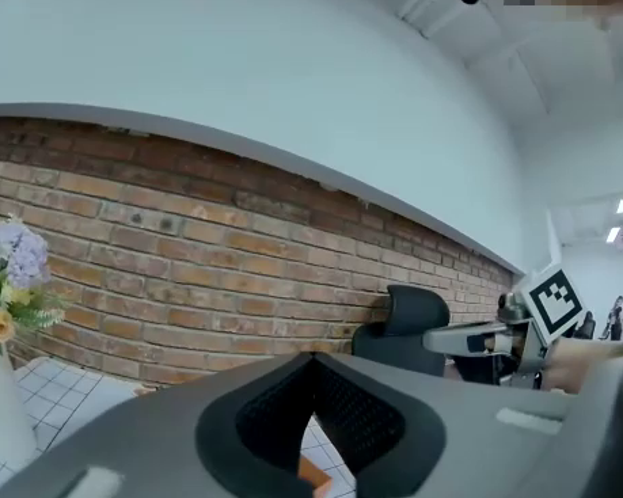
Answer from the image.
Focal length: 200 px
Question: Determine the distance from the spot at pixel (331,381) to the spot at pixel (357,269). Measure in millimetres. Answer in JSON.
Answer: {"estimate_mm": 634}

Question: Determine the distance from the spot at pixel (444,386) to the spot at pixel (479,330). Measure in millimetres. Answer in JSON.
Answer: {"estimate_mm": 191}

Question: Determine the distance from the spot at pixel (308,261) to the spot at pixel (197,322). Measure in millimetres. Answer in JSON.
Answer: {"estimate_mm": 362}

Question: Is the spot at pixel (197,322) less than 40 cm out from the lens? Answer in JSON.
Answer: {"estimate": false}

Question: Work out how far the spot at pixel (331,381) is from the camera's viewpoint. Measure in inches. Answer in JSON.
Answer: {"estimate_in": 3}

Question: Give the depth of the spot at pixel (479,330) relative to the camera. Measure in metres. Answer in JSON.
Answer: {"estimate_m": 0.18}

